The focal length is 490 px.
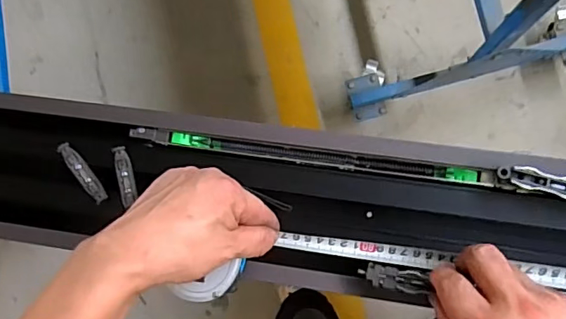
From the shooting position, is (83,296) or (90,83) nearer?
(83,296)

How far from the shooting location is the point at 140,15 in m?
1.406

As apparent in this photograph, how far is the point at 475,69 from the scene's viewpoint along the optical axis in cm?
110.4

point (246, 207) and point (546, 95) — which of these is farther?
point (546, 95)

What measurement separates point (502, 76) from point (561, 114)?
0.169 meters

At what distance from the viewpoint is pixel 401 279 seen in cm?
39.9

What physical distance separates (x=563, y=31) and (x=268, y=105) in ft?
2.450

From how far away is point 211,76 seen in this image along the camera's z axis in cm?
131.1

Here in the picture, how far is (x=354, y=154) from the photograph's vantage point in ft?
1.482

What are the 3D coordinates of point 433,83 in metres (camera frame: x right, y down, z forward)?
(0.358, -0.180, 1.174)

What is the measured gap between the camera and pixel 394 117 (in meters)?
1.301

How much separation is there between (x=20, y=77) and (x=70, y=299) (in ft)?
4.166

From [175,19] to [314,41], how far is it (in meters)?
0.396

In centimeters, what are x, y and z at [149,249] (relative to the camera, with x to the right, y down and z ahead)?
(-8.7, 5.9, 32.4)

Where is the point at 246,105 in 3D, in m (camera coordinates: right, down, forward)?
(-0.096, -0.144, 1.308)

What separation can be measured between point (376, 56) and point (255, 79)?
0.329 m

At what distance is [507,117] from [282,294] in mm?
740

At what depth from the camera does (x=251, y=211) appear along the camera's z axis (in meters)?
0.376

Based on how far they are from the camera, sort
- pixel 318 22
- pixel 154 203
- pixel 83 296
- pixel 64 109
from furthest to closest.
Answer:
pixel 318 22
pixel 64 109
pixel 154 203
pixel 83 296

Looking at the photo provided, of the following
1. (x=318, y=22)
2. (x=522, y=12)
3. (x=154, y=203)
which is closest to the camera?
(x=154, y=203)

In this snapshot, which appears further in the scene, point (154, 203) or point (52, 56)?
point (52, 56)

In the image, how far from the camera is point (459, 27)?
1308mm

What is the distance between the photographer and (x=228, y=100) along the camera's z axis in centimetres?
130.0
